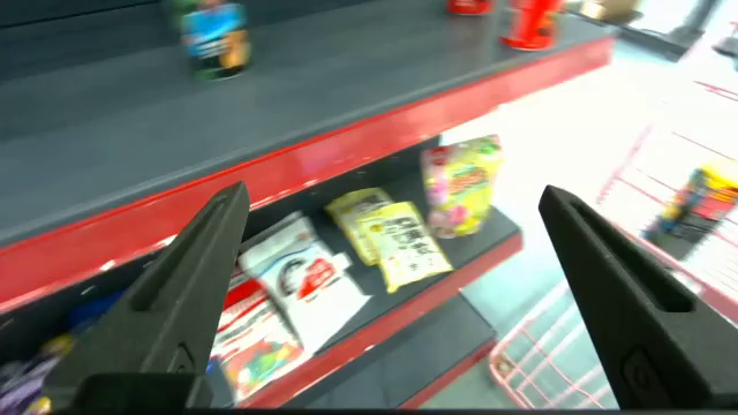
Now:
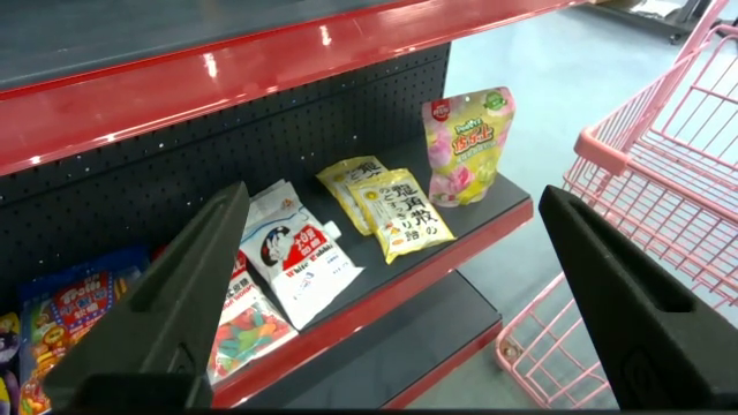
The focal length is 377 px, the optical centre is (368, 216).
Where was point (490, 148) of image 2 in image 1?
[483, 188]
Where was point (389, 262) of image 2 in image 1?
[392, 291]
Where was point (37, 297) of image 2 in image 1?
[83, 323]
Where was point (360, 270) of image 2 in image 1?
[367, 298]
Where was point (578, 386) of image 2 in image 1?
[565, 400]
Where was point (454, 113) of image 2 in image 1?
[450, 158]
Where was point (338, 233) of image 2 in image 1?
[346, 264]
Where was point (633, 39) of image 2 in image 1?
[633, 55]
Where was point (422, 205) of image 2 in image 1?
[421, 238]
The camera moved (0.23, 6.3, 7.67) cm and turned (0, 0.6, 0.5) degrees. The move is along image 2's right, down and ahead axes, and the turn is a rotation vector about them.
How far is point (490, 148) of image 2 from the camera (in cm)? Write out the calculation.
Same point in image 1: (483, 188)
Lens distortion: small
With the camera's turn undone = (483, 188) rotated by (0, -0.6, -0.5) degrees = (478, 187)
Parallax in y = 187 - 148 = 39 px
Pixels from centre = 187 - 216 = -29 px
Depth = (focal length · move down - pixels from centre · move ahead) / parallax = (377 · 6.3 - (-29) · 7.67) / 39 = (2375.1 - (-222.43)) / 39 = 2597.53 / 39 = 66.6 cm
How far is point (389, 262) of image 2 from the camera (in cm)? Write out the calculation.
Same point in image 1: (392, 291)
Lens distortion: small
With the camera's turn undone = (392, 291) rotated by (0, -0.6, -0.5) degrees = (389, 291)
Parallax in y = 291 - 262 = 29 px
Pixels from centre = 291 - 216 = 75 px
Depth = (focal length · move down - pixels from centre · move ahead) / parallax = (377 · 6.3 - 75 · 7.67) / 29 = (2375.1 - 575.25) / 29 = 1799.85 / 29 = 62.1 cm
